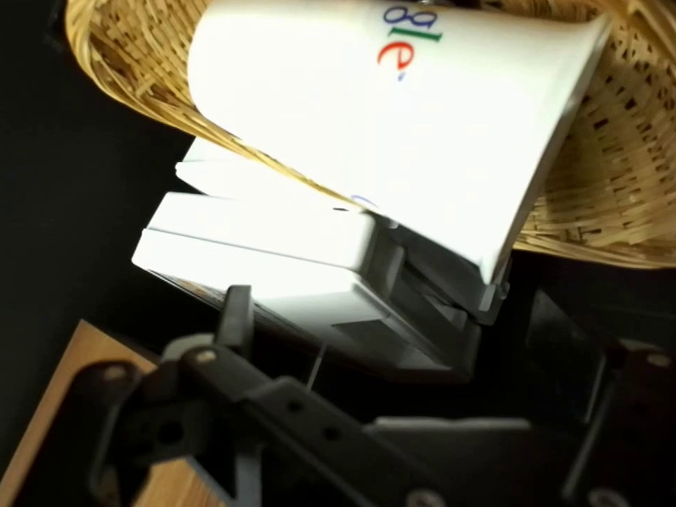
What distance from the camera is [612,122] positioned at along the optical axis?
192mm

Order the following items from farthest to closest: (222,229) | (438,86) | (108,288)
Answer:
(108,288), (222,229), (438,86)

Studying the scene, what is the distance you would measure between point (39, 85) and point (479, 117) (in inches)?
16.53

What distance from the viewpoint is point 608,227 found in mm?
196

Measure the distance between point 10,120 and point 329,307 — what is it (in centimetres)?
32.7

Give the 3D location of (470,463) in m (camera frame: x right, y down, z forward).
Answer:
(0.022, 0.035, 0.088)

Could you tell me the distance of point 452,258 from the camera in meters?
0.358

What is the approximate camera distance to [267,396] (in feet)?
0.305

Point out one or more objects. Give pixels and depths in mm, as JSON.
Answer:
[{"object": "white box", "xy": [262, 247], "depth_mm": 303}, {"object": "wicker basket", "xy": [635, 141], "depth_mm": 186}]

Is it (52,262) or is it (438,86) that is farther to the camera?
(52,262)

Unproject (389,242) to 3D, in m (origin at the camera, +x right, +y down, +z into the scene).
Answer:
(0.029, -0.006, 0.297)

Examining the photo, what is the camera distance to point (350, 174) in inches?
7.00

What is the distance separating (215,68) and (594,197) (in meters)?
0.150

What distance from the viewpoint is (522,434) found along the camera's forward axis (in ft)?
0.320

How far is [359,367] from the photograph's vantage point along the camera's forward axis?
44.0 cm

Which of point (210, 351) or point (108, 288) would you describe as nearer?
point (210, 351)

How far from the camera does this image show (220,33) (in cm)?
19.1

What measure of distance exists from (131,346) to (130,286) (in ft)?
0.580
